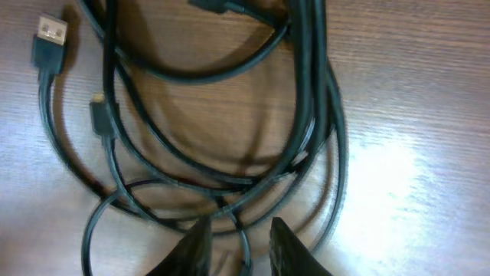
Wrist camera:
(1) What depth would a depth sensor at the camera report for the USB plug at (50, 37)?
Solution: 0.142m
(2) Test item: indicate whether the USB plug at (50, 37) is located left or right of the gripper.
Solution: Left
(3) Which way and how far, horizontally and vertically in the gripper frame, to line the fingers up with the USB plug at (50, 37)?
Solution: 0.111m left, then 0.064m up
